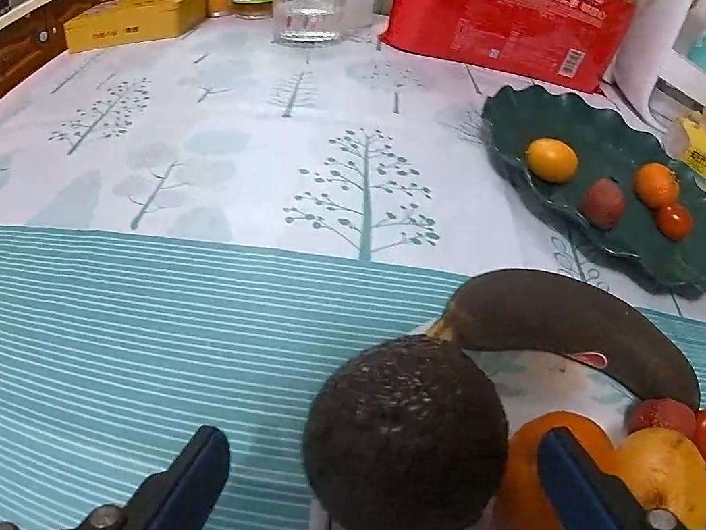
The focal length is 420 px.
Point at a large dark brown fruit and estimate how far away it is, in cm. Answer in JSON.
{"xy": [405, 435], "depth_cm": 9.7}
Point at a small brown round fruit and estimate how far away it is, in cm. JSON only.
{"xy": [604, 201], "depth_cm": 22.7}
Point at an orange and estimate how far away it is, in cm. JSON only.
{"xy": [657, 189], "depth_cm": 25.6}
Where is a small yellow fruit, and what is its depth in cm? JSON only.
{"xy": [551, 159], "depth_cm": 24.6}
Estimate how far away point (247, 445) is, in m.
0.143
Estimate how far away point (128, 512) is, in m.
0.069
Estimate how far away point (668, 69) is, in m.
0.345
